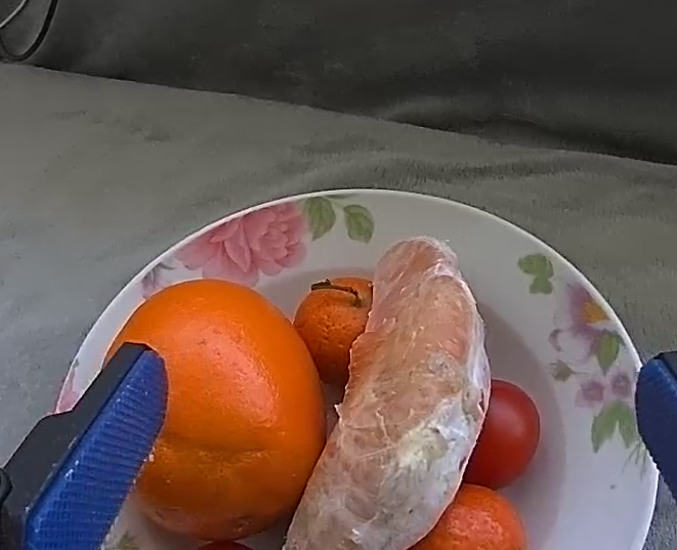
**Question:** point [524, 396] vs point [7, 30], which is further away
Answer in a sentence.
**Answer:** In this photo, of point [524, 396] and point [7, 30], the more distant one is point [7, 30].

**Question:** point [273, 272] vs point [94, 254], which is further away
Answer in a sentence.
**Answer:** In this photo, of point [273, 272] and point [94, 254], the more distant one is point [94, 254].

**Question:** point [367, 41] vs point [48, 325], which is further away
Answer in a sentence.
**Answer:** In this photo, of point [367, 41] and point [48, 325], the more distant one is point [367, 41].

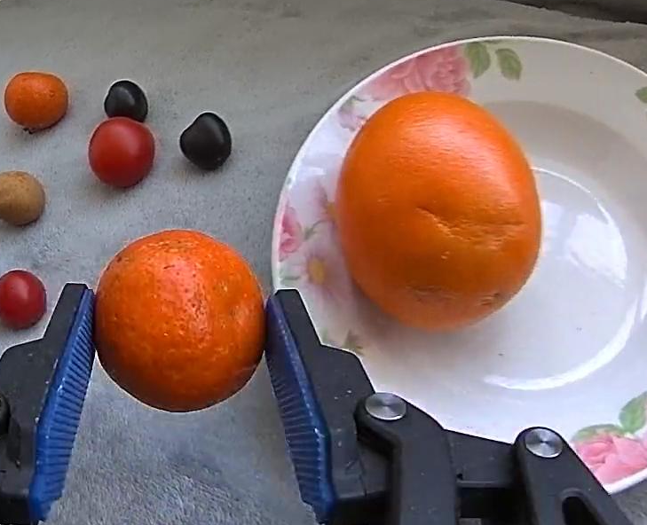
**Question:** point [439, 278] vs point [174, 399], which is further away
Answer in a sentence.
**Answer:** In this photo, of point [439, 278] and point [174, 399], the more distant one is point [439, 278].

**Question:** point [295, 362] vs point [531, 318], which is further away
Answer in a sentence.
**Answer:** In this photo, of point [295, 362] and point [531, 318], the more distant one is point [531, 318].

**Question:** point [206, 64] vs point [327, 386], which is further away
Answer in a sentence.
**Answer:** In this photo, of point [206, 64] and point [327, 386], the more distant one is point [206, 64].

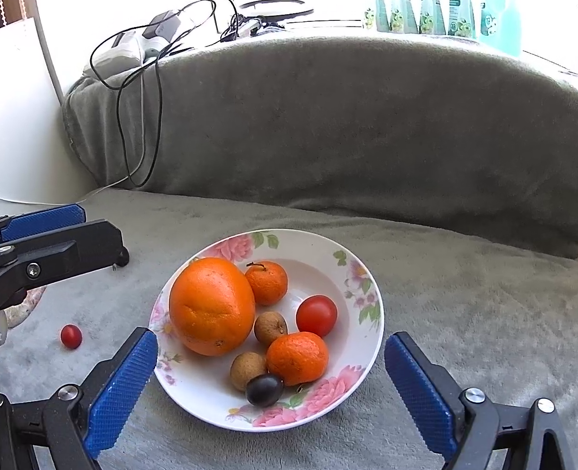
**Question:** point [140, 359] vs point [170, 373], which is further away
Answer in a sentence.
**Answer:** In this photo, of point [140, 359] and point [170, 373], the more distant one is point [170, 373].

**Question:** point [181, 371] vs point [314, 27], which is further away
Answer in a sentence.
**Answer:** In this photo, of point [181, 371] and point [314, 27], the more distant one is point [314, 27].

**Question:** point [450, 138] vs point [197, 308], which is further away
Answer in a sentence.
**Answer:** In this photo, of point [450, 138] and point [197, 308], the more distant one is point [450, 138].

